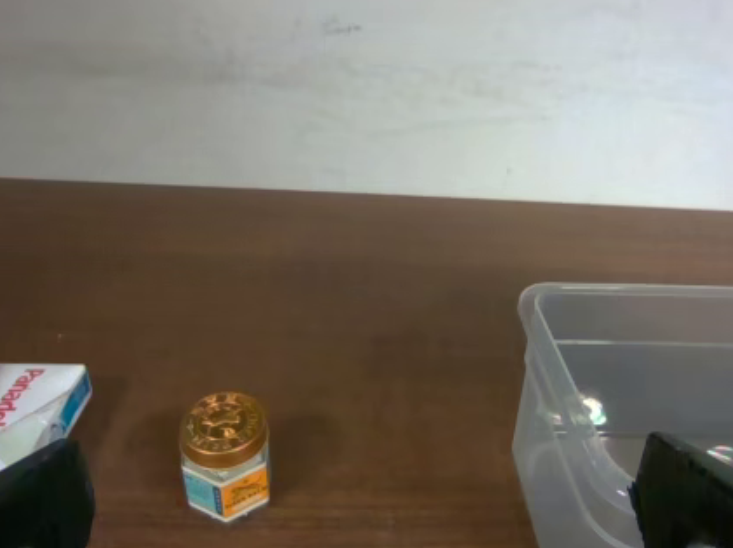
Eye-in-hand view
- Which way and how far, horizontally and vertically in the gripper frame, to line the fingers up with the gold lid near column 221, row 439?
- Go 6.7 centimetres left and 10.9 centimetres down.
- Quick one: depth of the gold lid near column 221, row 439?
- Around 25.4 centimetres.
